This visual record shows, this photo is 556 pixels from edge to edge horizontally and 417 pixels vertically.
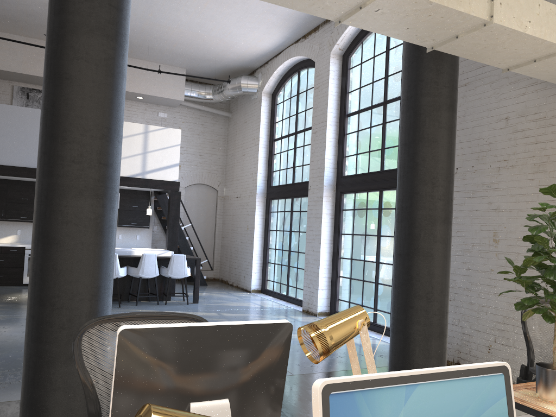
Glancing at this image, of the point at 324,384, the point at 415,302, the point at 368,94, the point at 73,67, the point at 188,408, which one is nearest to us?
the point at 324,384

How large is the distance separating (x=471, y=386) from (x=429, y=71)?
13.0 feet

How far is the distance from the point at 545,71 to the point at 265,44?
6959 millimetres

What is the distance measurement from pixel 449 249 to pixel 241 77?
833 centimetres

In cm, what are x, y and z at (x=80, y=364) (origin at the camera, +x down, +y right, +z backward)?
(59, -79, -192)

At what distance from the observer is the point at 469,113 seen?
5.71 meters

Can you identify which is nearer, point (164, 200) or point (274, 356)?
point (274, 356)

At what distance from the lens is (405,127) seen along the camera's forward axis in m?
4.57

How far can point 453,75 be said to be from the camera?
14.7ft

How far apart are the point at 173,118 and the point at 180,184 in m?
1.75

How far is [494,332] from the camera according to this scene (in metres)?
5.21

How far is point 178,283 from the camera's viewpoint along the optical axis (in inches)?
488

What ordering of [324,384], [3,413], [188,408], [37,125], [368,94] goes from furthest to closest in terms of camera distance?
[37,125]
[368,94]
[3,413]
[188,408]
[324,384]

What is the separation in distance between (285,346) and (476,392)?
55 centimetres

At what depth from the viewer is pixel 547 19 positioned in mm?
3608

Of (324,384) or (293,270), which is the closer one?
(324,384)

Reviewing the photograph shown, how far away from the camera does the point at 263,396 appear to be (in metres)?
1.37

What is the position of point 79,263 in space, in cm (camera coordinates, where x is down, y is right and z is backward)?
(30, -126, -306)

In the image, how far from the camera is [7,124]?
344 inches

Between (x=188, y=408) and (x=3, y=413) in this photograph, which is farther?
(x=3, y=413)

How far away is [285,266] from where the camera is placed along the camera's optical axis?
34.3 ft

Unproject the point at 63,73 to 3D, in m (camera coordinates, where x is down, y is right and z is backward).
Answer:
(-0.91, -1.37, -3.07)

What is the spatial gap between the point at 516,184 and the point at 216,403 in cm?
472
